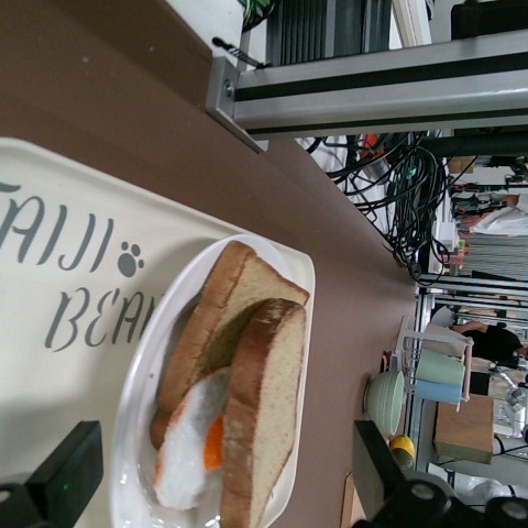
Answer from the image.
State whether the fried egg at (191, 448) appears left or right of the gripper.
left
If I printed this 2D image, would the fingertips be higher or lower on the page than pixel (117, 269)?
lower
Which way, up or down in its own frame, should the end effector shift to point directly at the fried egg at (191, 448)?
down
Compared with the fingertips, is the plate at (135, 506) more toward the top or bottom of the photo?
bottom
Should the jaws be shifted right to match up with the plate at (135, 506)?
no
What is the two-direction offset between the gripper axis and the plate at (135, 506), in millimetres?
left by 58 millimetres; down by 79 millimetres
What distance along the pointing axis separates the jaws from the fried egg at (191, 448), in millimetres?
around 83 millimetres
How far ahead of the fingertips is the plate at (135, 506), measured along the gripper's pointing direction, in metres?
around 0.069 metres
